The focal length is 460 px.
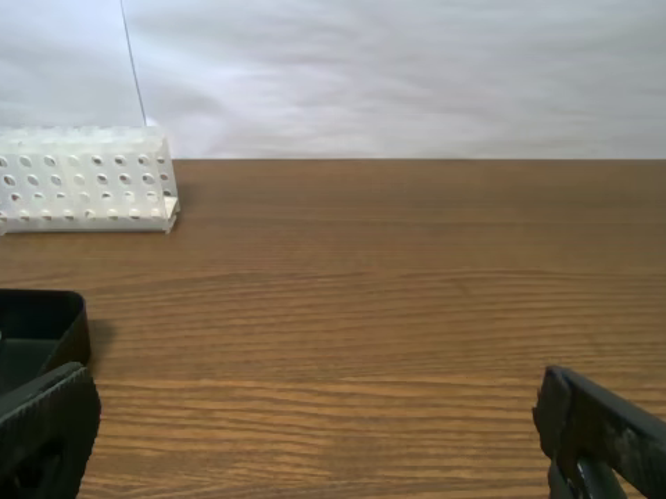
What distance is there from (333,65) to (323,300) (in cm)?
32.5

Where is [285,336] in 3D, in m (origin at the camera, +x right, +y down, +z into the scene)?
(-0.036, 0.065, 0.341)

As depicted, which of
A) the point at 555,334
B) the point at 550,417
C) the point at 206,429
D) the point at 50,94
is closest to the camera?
the point at 550,417

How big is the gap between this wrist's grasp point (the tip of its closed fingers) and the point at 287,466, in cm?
18.2

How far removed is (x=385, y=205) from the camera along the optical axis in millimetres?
519

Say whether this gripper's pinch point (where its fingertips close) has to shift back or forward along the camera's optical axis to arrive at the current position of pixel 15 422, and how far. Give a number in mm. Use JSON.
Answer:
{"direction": "back", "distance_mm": 25}

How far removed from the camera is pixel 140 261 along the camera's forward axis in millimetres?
418

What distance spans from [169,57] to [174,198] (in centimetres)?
19.7

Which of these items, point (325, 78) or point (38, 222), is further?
point (325, 78)

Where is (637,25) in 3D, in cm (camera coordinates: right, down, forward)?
(35.7, -26.3, 54.6)

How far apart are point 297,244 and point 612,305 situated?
279 mm

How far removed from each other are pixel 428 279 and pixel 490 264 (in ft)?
0.22

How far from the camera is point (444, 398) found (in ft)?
0.98

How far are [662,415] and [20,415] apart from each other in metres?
0.35

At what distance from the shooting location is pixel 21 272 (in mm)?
400

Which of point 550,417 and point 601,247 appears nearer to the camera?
point 550,417

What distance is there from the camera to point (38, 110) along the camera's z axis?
0.57 m

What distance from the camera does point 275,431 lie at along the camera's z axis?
0.896ft

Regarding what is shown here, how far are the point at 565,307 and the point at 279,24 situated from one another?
0.43 meters

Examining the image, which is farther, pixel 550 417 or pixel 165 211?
pixel 165 211

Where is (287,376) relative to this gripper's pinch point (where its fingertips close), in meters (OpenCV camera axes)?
(-0.028, 0.055, 0.210)

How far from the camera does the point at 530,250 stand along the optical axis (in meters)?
0.45

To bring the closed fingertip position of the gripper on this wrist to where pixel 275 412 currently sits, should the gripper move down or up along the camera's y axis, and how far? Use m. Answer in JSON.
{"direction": "down", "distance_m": 0.071}

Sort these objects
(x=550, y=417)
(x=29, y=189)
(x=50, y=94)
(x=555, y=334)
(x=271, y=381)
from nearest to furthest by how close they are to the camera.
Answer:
1. (x=550, y=417)
2. (x=271, y=381)
3. (x=555, y=334)
4. (x=29, y=189)
5. (x=50, y=94)

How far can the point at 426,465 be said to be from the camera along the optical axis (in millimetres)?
259

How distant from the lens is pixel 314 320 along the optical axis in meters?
0.36

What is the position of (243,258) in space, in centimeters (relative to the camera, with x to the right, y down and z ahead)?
(-8.5, 0.9, 42.6)
